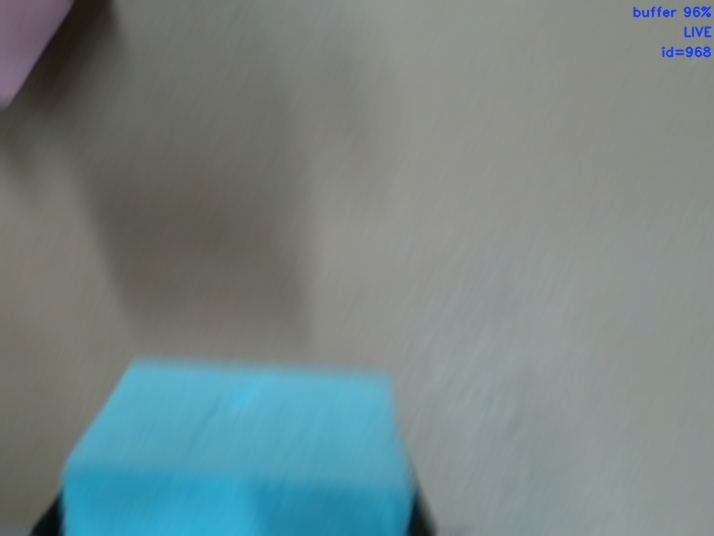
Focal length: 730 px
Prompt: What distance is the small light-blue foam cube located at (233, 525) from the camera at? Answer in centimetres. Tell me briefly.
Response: It's 12.0 cm away.

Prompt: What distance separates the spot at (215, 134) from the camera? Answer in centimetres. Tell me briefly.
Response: The camera is 24.5 cm from the spot at (215, 134).

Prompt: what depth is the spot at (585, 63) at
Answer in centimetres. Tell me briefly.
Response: Its depth is about 24.4 cm.

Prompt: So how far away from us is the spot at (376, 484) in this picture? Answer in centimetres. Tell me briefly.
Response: 12.4 cm or so.

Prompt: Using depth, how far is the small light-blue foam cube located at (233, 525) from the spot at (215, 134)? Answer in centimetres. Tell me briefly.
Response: They're about 15.5 cm apart.

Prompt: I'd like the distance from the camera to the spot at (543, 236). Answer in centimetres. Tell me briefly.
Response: That's 25.7 cm.

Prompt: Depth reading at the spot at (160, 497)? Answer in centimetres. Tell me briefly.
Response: The spot at (160, 497) sits about 11.9 cm away.

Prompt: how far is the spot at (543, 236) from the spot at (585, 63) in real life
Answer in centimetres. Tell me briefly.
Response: ~5.9 cm

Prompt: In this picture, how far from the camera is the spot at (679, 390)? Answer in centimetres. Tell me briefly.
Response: 27.2 cm from the camera.

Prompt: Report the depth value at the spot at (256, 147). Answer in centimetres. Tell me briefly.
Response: Close to 24.7 cm.

